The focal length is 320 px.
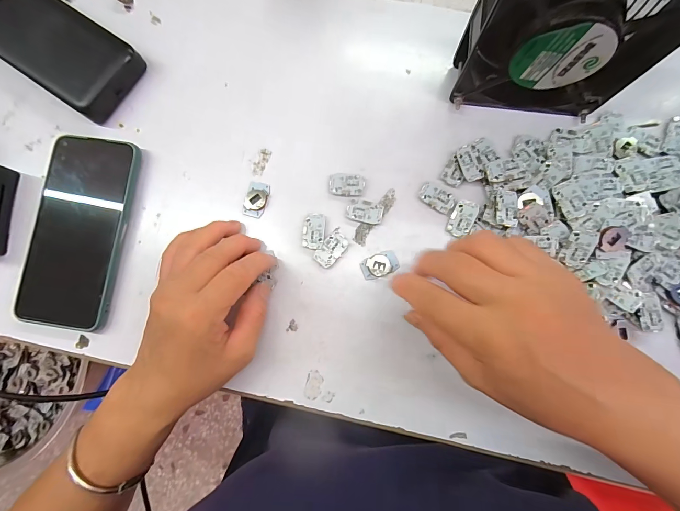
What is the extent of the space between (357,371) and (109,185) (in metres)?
0.26

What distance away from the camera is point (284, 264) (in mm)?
272

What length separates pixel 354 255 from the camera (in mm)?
269

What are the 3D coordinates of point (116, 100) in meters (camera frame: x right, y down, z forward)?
(-0.200, -0.139, 0.287)

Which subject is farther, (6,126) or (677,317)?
(6,126)

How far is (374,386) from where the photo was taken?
0.26 meters

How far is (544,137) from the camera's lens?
0.27 metres

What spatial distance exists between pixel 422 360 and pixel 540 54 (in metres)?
0.23

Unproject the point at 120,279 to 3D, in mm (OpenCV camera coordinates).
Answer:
(-189, 20, 275)

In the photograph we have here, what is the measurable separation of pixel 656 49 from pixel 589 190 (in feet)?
0.31

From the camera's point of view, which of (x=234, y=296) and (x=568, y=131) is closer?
(x=234, y=296)

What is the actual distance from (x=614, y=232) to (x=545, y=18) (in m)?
0.15

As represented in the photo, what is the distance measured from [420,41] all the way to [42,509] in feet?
1.51

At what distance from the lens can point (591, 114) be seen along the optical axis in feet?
0.89

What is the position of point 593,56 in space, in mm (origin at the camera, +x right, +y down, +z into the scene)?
(168, -132, 212)

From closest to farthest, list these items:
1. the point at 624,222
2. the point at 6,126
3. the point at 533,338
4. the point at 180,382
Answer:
the point at 533,338
the point at 180,382
the point at 624,222
the point at 6,126

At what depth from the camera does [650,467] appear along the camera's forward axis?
161mm

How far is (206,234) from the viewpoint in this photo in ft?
0.82

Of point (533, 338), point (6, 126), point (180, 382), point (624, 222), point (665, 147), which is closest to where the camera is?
point (533, 338)

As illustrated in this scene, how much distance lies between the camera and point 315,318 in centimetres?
26.4

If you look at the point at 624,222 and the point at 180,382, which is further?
the point at 624,222

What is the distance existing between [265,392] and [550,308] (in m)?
0.21

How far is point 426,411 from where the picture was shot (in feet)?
0.83
